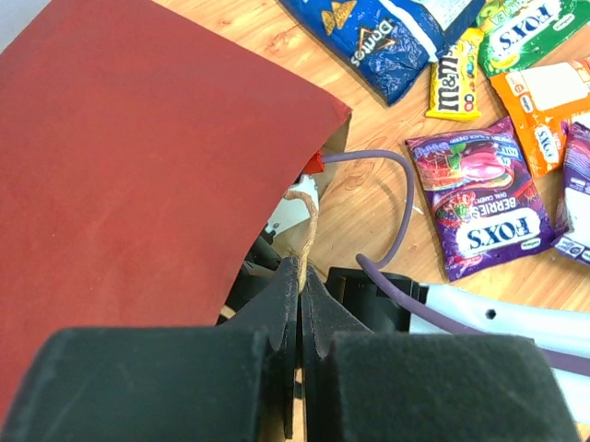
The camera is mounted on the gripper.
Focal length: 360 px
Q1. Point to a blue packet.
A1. x=396, y=41

